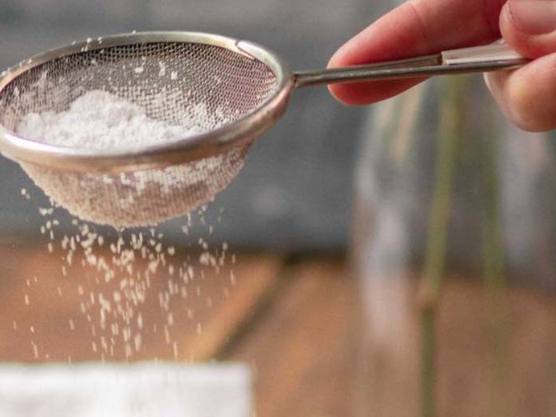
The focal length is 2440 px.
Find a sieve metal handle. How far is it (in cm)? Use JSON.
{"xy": [418, 65], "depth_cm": 57.6}
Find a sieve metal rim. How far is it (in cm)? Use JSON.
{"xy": [142, 153], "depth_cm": 56.4}
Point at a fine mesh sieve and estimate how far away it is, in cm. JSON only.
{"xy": [167, 94], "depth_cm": 62.2}
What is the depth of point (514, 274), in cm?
77.8
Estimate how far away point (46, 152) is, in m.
0.574
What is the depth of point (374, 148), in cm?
77.3
